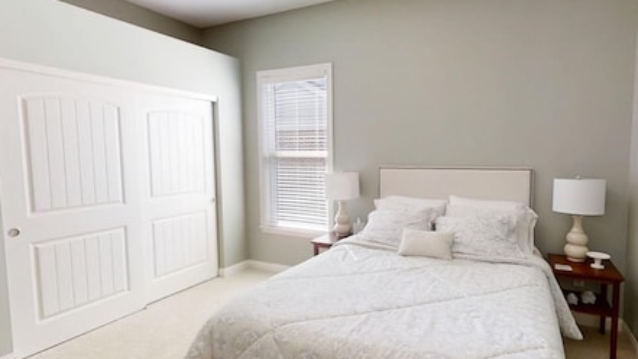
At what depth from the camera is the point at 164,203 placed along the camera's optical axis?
145 inches

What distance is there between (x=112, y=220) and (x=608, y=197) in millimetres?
3989

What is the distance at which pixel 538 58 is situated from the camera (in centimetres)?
257

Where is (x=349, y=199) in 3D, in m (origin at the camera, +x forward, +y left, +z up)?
(3.36, -0.32, -0.18)

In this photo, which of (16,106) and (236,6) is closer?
(16,106)

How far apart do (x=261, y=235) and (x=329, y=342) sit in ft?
9.88

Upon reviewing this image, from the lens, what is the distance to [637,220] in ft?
7.14

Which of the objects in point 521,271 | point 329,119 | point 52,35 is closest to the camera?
point 521,271

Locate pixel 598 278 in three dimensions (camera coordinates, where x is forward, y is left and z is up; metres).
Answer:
(2.07, -1.84, -0.65)

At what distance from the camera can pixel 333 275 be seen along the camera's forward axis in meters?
2.11

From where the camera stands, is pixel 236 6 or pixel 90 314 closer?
pixel 90 314

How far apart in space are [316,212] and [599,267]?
2669 millimetres

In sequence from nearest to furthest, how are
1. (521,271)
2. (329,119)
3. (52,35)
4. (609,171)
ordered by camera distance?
(521,271) → (609,171) → (52,35) → (329,119)

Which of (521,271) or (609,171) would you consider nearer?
(521,271)

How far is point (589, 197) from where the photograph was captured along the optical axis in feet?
7.09

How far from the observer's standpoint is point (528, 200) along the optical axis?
8.76ft

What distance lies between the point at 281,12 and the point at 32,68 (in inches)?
86.4

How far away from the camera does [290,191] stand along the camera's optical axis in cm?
417

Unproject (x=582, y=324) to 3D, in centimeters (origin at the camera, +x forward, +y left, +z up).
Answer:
(250, -208, -115)

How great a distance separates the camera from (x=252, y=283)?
3.97 meters

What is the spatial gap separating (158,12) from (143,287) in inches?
112

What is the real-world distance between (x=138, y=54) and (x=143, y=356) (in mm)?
2408

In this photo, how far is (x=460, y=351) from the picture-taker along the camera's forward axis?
1.23m
